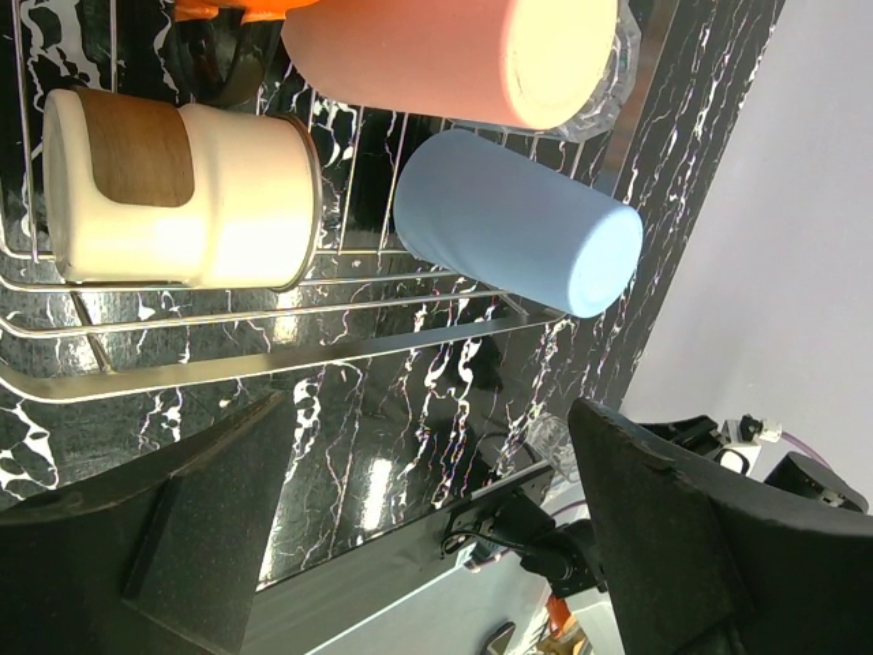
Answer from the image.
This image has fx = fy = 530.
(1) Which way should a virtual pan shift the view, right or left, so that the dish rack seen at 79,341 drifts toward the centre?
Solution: Left.
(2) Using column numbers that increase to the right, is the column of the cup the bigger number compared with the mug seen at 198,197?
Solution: Yes.
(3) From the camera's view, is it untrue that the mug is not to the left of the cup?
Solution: Yes.
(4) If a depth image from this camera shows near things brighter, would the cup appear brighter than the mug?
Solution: No.
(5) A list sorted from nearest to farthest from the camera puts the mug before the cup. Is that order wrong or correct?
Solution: Correct.
